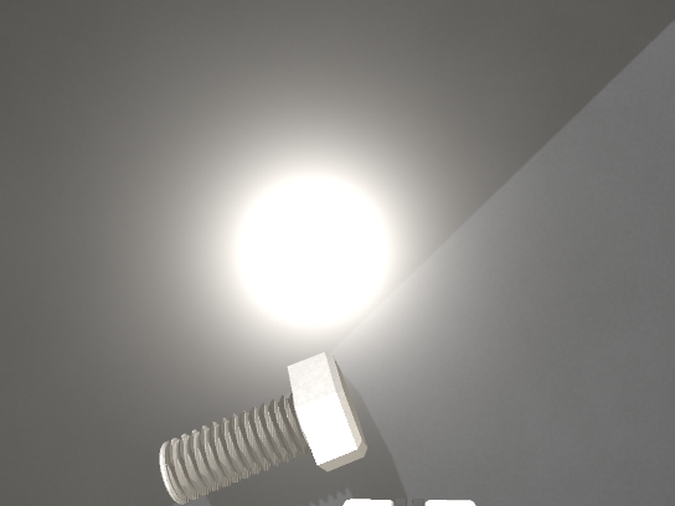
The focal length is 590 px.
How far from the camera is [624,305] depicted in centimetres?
12.2

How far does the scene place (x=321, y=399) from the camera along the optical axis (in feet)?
0.336

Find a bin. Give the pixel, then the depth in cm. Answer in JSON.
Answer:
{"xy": [410, 208], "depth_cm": 12.0}

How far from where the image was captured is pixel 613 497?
0.406 ft

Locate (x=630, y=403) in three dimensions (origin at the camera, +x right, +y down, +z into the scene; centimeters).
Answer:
(6.4, 3.3, 12.3)

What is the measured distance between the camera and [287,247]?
0.120m

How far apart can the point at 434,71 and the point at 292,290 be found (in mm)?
54

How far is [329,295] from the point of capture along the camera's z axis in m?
0.120

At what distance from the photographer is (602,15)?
0.393 ft

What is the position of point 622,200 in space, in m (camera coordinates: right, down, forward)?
(0.061, -0.011, 0.121)

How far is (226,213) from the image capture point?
0.391 ft

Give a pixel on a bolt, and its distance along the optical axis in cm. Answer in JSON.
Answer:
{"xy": [269, 434], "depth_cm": 10.6}

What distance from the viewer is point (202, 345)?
0.394 ft
